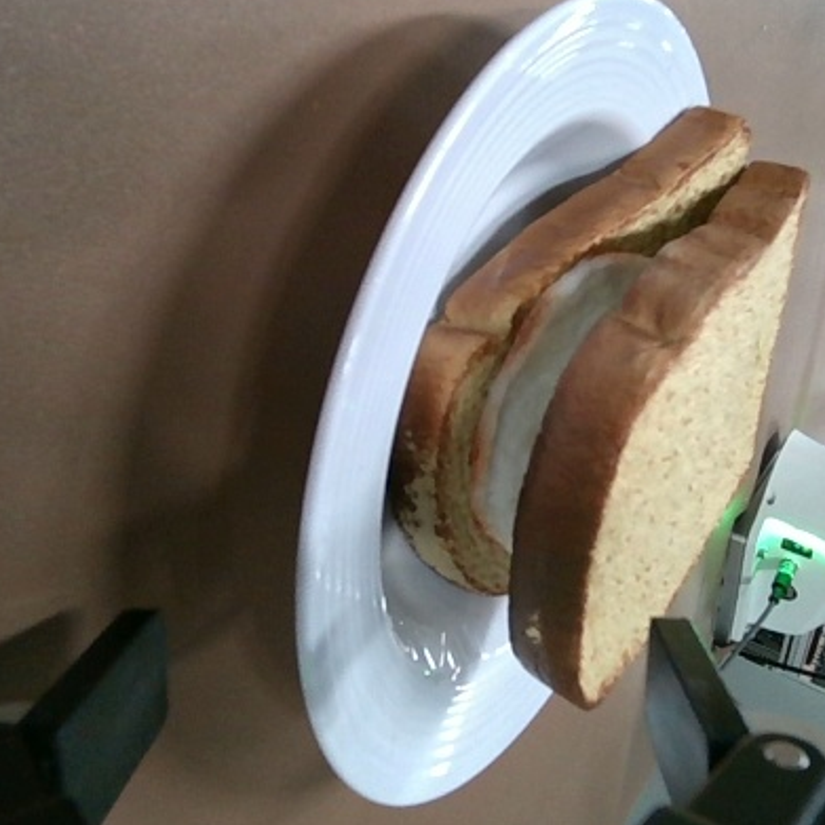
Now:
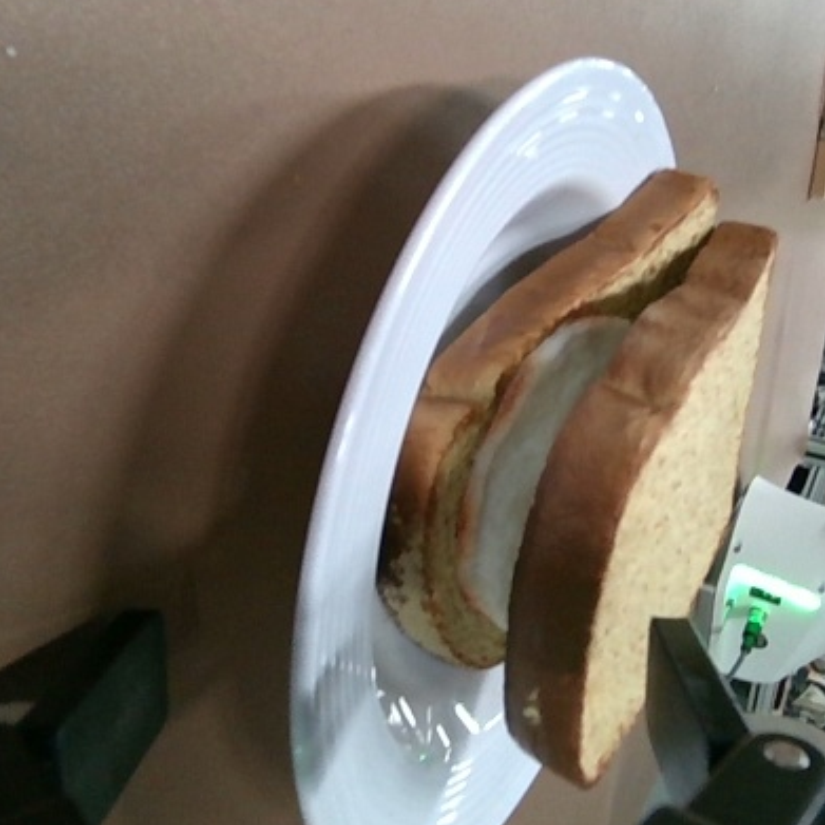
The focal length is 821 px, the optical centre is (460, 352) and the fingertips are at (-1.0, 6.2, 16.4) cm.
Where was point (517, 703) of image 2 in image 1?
[520, 624]
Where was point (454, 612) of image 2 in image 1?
[467, 538]
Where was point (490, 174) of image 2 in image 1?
[505, 103]
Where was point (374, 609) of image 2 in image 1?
[382, 545]
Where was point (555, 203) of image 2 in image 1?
[579, 138]
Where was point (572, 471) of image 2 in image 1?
[579, 401]
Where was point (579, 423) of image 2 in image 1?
[588, 354]
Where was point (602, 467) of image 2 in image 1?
[607, 397]
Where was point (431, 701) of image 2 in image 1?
[444, 625]
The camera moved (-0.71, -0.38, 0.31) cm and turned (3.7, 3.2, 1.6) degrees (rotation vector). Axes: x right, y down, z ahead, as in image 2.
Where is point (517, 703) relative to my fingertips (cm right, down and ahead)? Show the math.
In image 1: (520, 624)
Lens distortion: small
Corrected for the turn = (520, 624) rotated by (-3.7, -3.2, -1.6) degrees = (483, 682)
Parallax in x = 483 - 517 = -34 px
Pixels from centre = 483 - 460 = 23 px
Depth = (focal length × move right - pixels from centre × move ahead) / parallax = (821 × (-0.71) - 23 × 0.31) / (-34) = (-582.91 - 7.13) / (-34) = -590.04 / (-34) = 17.4 cm
Right of the camera = (x - centre x) × depth / focal length = (517 - 460) × 17.4 / 821 = 1.2 cm
Down from the camera = (y - centre y) × depth / focal length = (703 - 352) × 17.4 / 821 = 7.4 cm
From the fingertips = (right, down, depth) - fingertips = (1.2, 7.4, 17.4) - (-1.0, 6.2, 16.4) = (2.2, 1.2, 1.0) cm
Is that point where the fingertips would close? maybe
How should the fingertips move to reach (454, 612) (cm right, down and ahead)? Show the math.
In image 1: (467, 538)
Lens distortion: small
Corrected for the turn = (467, 538) rotated by (-3.7, -3.2, -1.6) degrees = (427, 595)
Parallax in x = 427 - 454 = -27 px
Pixels from centre = 427 - 460 = -33 px
Depth = (focal length × move right - pixels from centre × move ahead) / parallax = (821 × (-0.71) - (-33) × 0.31) / (-27) = (-582.91 - (-10.23)) / (-27) = -572.68 / (-27) = 21.2 cm
Right of the camera = (x - centre x) × depth / focal length = (454 - 460) × 21.2 / 821 = -0.2 cm
Down from the camera = (y - centre y) × depth / focal length = (612 - 352) × 21.2 / 821 = 6.7 cm
From the fingertips = (right, down, depth) - fingertips = (-0.2, 6.7, 21.2) - (-1.0, 6.2, 16.4) = (0.8, 0.5, 4.8) cm
Is that point where the fingertips would close? no
